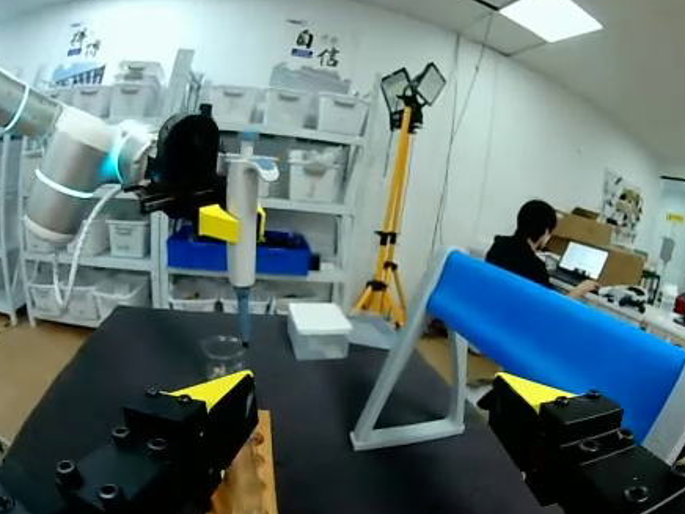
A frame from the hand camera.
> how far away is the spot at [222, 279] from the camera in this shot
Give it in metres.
roughly 2.13 m
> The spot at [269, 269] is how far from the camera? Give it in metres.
roughly 1.85 m
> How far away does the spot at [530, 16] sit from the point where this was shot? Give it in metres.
roughly 1.68 m
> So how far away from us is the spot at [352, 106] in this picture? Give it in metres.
roughly 1.80 m
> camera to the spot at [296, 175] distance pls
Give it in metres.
roughly 1.83 m
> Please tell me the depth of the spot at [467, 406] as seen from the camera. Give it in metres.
roughly 0.48 m
